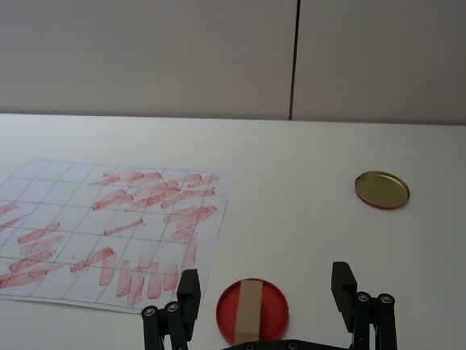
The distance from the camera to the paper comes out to 343 millimetres.
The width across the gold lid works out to 65 millimetres.
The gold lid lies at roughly 393 millimetres from the camera.
